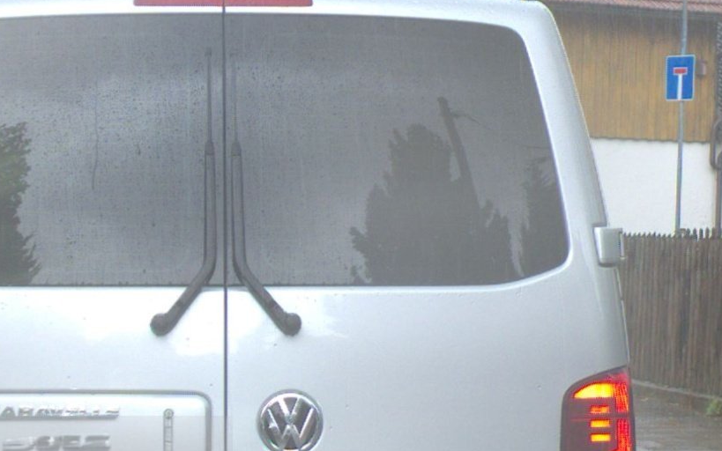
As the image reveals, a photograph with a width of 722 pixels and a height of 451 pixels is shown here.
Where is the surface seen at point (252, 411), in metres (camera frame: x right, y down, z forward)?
(-0.22, 0.38, 6.26)

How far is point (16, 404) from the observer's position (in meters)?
6.17

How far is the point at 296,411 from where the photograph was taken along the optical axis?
6.25 m

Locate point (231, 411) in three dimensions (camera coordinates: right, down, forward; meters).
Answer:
(-0.27, 0.38, 6.26)

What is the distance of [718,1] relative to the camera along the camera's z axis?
51.4 metres

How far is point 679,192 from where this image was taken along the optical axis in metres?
51.8

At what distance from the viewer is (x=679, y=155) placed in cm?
5173

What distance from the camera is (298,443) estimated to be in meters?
6.18

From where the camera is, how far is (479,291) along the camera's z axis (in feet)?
20.5

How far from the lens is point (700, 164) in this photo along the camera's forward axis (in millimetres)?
51940

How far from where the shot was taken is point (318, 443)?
6243 millimetres
